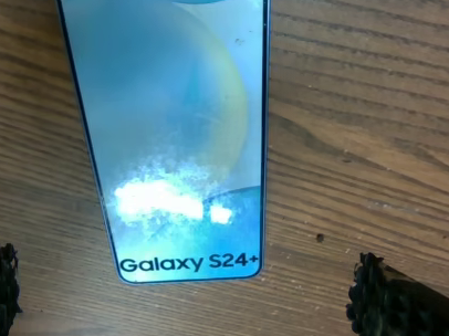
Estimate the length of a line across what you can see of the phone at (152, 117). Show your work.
True size ≈ 7.5 cm
Opposite edges: (82, 117), (267, 117)
Apparent size = 267 - 82 = 185 px
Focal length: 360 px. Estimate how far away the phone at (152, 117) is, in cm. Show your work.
Depth = focal length × true size / apparent size = 360 × 7.5 / 185 = 14.6 cm
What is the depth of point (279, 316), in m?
0.213
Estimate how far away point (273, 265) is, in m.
0.195
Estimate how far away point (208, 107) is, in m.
0.144
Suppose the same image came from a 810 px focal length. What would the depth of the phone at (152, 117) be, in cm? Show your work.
Depth = focal length × true size / apparent size = 810 × 7.5 / 185 = 32.8 cm
